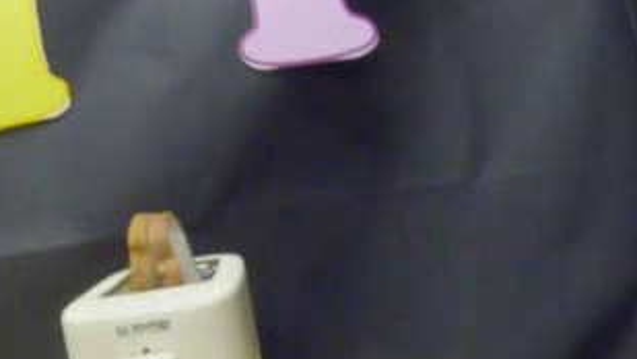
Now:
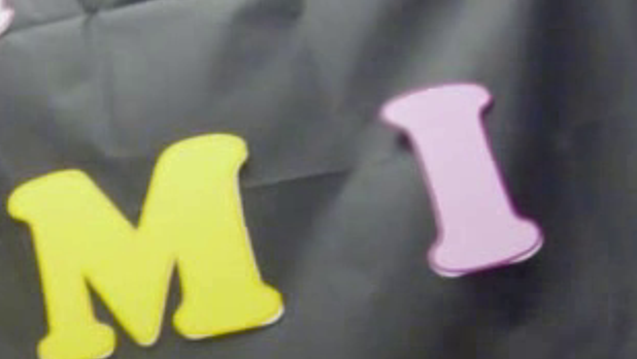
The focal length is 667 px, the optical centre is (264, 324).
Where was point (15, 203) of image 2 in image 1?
out of view
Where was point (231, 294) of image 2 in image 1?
[15, 84]
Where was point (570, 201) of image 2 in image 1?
[423, 10]
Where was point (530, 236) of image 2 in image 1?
[363, 33]
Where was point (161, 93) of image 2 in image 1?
out of view
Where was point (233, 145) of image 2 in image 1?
out of view
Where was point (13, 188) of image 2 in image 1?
out of view
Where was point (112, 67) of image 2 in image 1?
out of view
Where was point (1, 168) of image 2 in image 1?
out of view
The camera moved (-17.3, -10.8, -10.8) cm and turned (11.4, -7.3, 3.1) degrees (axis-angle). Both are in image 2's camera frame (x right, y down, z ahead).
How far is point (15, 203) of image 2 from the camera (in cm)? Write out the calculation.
Same point in image 1: out of view, so can't triangulate
Depth by eye ≈ 89.7 cm
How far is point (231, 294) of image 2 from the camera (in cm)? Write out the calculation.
Same point in image 1: (15, 84)
Lens distortion: too large to triangulate
Depth by eye ≈ 89.2 cm
